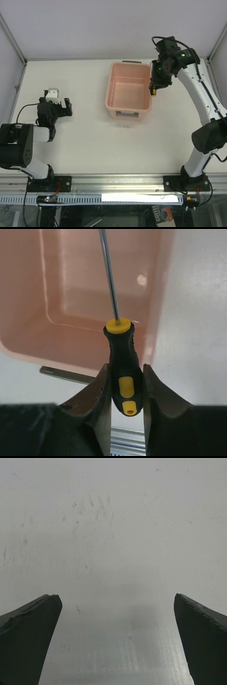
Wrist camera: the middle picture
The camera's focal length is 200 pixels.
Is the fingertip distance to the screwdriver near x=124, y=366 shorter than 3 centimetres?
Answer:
Yes.
